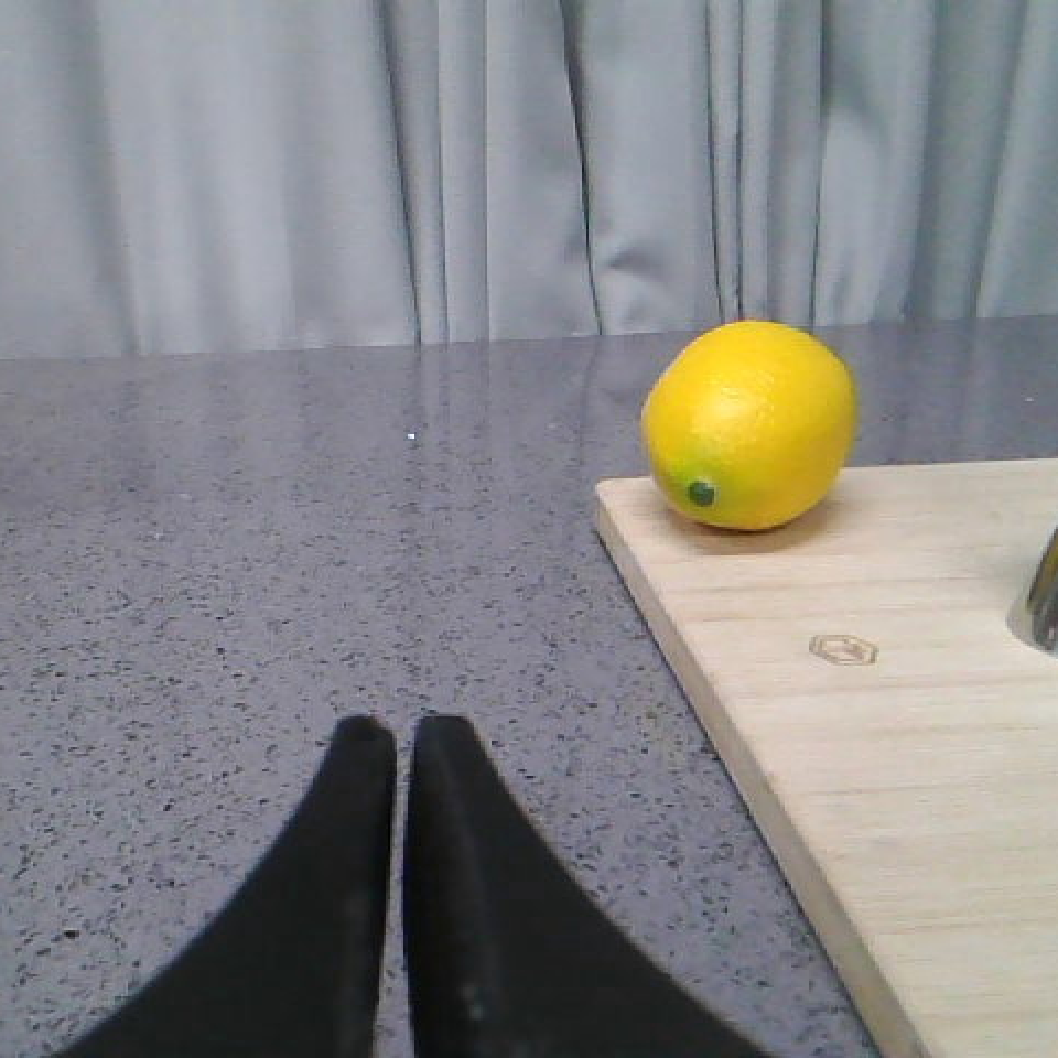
Question: Would the lemon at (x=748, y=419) mostly fit inside a crop of the image's left half?
Answer: No.

Question: Cropping away the half of the image without the lemon, which half would be kept, left or right?
Answer: Right.

Question: Would the cutting board at (x=915, y=759) mostly fit inside a crop of the image's right half?
Answer: Yes.

